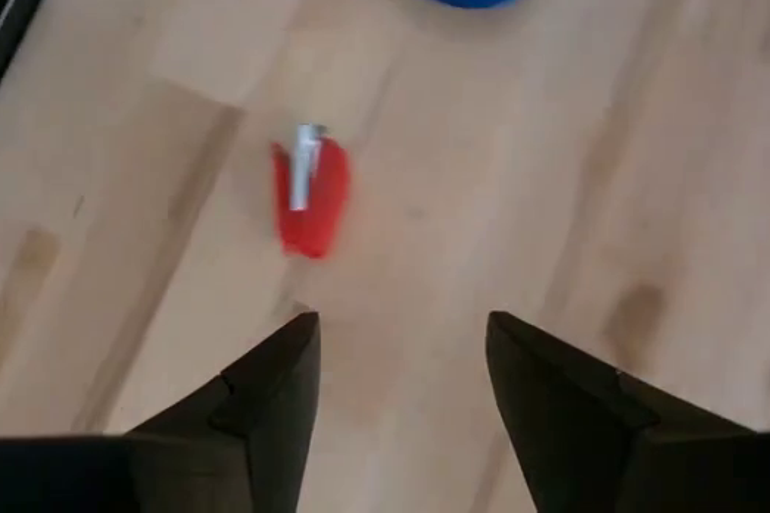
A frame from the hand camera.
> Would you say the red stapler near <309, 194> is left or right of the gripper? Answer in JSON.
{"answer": "left"}
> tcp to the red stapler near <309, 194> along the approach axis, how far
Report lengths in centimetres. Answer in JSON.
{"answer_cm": 6}
